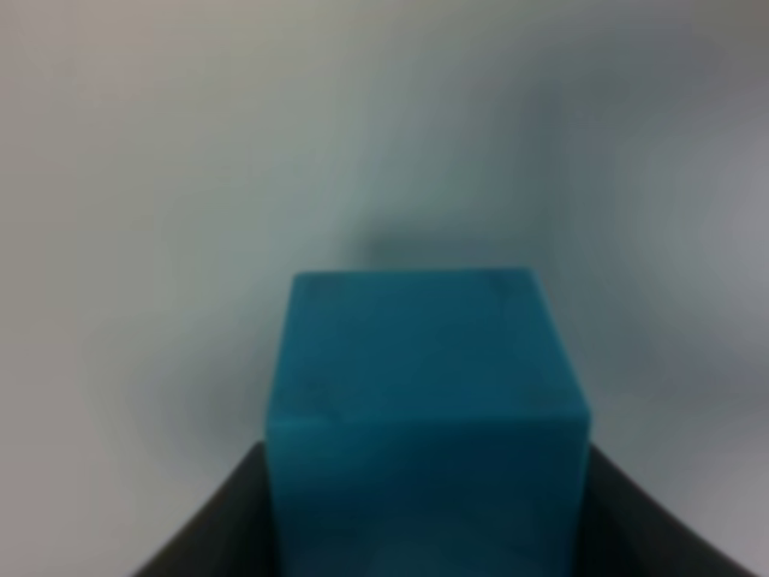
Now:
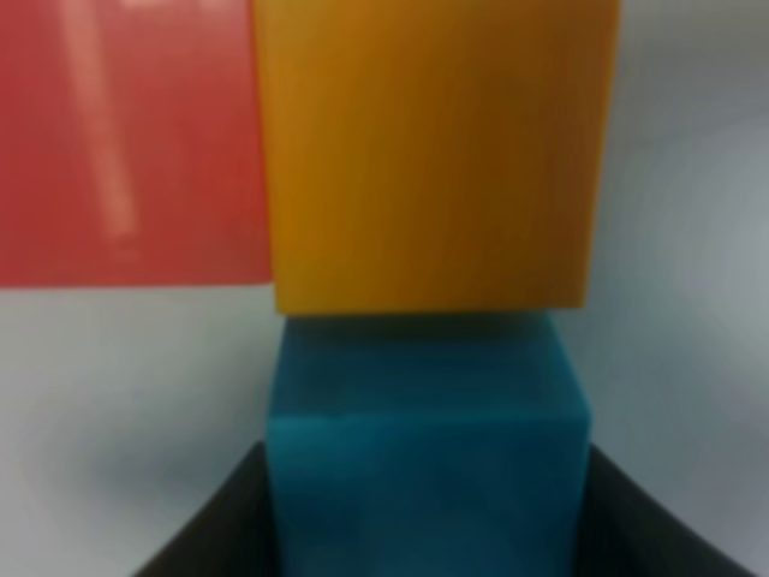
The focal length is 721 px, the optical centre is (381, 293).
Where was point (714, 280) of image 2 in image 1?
out of view
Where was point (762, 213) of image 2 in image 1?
out of view
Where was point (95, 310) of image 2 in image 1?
out of view
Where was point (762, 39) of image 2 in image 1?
out of view
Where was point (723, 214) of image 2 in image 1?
out of view
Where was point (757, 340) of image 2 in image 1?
out of view
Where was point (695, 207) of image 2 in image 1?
out of view
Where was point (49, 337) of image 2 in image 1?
out of view
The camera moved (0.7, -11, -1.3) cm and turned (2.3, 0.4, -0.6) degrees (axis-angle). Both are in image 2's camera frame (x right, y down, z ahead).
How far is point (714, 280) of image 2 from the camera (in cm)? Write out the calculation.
Same point in image 1: out of view, so can't triangulate
Depth ≈ 13.2 cm
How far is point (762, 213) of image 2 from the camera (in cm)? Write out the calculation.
Same point in image 1: out of view, so can't triangulate
Depth ≈ 13.0 cm
